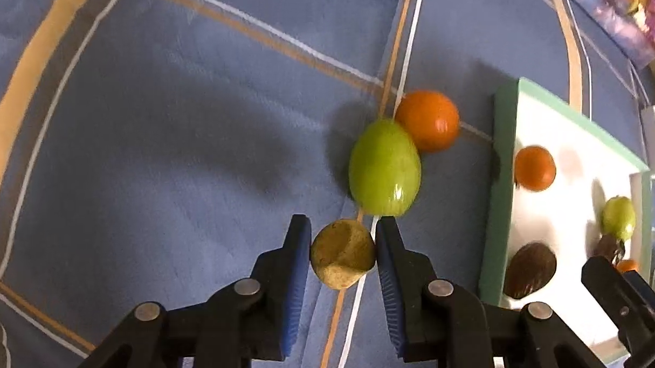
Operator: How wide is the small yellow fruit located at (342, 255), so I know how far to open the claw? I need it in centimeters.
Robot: Just about 2.4cm.
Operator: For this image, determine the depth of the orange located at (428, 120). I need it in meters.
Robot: I'd estimate 0.171m.
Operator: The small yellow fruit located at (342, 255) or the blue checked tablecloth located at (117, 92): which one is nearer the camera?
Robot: The small yellow fruit is closer to the camera.
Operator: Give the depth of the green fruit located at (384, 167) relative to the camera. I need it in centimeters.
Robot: Looks like 15.4cm.
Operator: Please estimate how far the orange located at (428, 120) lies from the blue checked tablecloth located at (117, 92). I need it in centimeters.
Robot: Around 16.8cm, point to point.
